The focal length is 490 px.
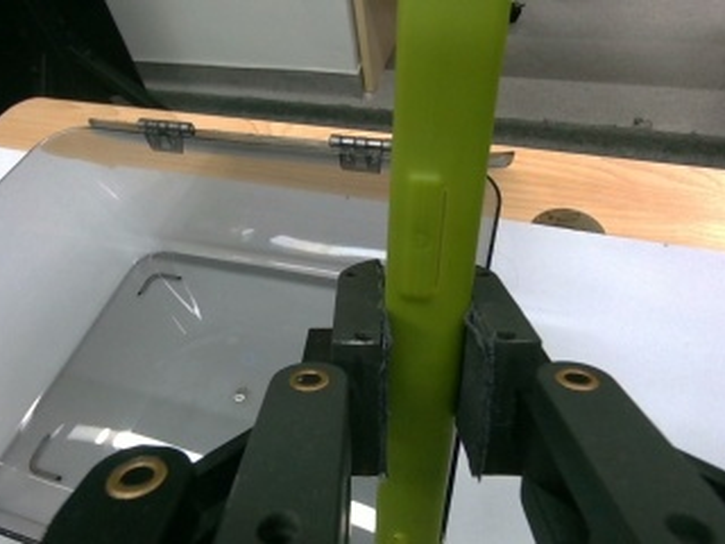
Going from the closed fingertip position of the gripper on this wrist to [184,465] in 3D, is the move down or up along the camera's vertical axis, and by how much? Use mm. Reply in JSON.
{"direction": "down", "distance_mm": 17}

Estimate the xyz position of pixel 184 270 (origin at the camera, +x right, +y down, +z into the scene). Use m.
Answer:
(-0.114, -0.001, 0.318)

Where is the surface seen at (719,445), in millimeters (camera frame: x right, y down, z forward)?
(160, 78, 216)

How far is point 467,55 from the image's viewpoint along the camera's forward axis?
67 millimetres

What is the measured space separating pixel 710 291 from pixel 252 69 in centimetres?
148.7

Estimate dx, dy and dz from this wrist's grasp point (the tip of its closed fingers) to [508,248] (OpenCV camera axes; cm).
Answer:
(7.8, -2.1, 18.5)

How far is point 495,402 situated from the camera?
0.077m

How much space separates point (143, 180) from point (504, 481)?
0.243 metres

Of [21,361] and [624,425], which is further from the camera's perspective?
[21,361]

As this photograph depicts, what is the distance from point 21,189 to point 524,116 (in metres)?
1.302

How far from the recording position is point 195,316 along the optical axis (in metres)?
0.295

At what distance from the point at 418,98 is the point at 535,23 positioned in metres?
1.820

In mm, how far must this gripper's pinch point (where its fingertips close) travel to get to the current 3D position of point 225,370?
186

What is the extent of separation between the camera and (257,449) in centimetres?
5.7

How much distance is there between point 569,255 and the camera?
28.9cm

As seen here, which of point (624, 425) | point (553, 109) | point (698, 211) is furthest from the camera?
point (553, 109)

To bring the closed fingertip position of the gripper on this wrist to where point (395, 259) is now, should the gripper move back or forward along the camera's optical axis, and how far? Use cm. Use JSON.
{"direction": "back", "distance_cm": 3.1}

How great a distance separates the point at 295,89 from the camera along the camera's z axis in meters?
1.492

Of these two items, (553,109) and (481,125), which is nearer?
(481,125)

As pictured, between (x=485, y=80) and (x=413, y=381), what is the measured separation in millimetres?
52

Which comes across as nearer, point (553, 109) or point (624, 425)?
point (624, 425)

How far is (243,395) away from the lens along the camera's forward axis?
0.260 meters

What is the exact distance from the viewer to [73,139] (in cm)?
25.6

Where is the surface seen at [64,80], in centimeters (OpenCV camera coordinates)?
(-79.6, -51.3, 132.1)

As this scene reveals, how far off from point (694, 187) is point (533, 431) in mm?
342

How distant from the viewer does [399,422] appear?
3.67 inches

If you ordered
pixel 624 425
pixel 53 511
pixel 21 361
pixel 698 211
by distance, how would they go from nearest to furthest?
pixel 624 425 → pixel 53 511 → pixel 21 361 → pixel 698 211
